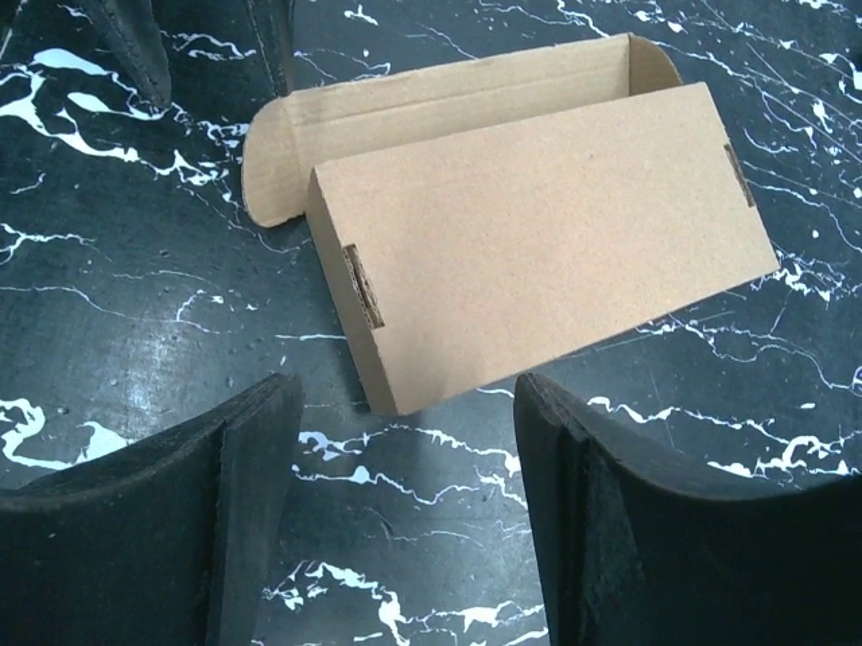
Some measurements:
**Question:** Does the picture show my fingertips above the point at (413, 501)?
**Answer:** yes

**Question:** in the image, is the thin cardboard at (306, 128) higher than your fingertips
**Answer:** yes

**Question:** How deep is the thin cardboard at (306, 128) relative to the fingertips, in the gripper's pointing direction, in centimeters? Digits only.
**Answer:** 11.9

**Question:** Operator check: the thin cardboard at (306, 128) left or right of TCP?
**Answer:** left

